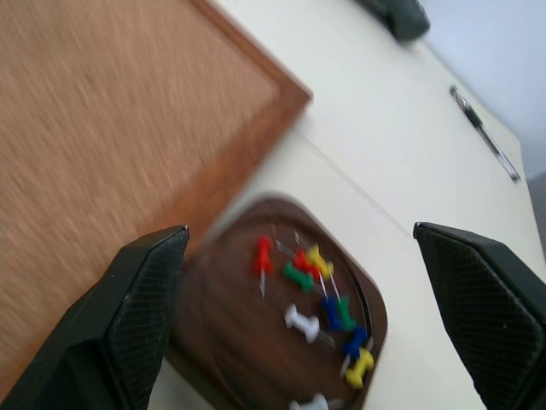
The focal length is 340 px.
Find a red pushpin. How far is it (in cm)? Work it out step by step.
Location: (262, 262)
Endpoints: (261, 295), (264, 236)
Apparent size = √((264 − 261)² + (295 − 236)²) = 59 px
Physical size ≈ 2.7 cm
Distance = focal length × physical size / apparent size = 340 × 2.7 / 59 = 15.6 cm
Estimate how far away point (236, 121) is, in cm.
17.8
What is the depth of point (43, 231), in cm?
10.4
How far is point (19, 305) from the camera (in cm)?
9.2
